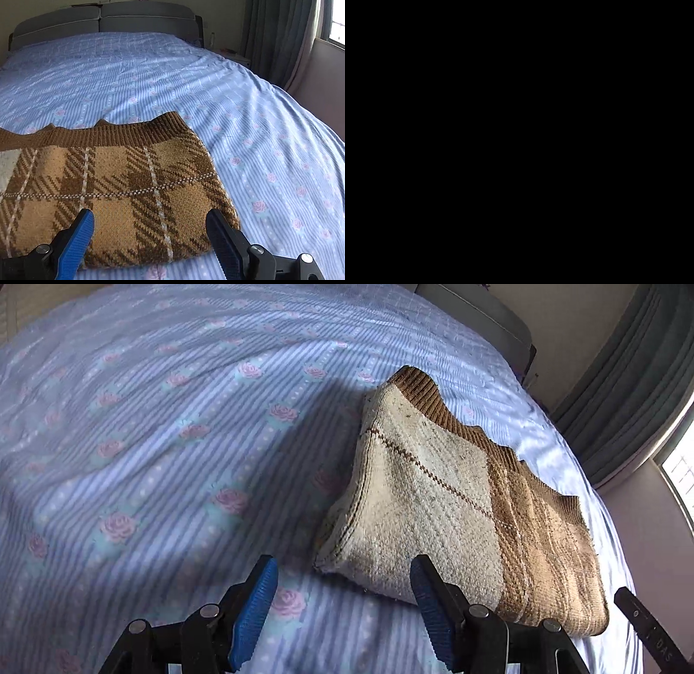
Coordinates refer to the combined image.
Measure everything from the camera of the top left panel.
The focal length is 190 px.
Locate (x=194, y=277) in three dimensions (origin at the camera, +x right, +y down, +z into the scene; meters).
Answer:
(0.027, 0.136, 0.152)

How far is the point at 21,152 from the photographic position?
207 mm

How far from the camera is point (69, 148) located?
0.758 feet

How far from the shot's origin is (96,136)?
0.868ft

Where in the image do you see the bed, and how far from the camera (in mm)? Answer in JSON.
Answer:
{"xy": [285, 163], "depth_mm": 305}

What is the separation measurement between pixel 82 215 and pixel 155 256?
0.290ft

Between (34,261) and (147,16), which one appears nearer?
(34,261)

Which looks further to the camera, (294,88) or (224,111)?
(294,88)

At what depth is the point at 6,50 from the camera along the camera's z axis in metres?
1.334

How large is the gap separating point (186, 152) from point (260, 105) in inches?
14.05

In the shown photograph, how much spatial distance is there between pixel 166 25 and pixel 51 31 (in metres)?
1.031

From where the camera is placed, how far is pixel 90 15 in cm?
133.0

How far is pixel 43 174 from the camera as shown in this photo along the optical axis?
187 mm

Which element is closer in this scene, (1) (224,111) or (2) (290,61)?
(1) (224,111)

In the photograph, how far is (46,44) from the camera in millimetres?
1094

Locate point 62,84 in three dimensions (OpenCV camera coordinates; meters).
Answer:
(-0.324, -0.178, 0.485)

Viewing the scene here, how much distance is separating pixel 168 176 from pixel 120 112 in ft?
0.674

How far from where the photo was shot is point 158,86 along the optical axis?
1.632ft
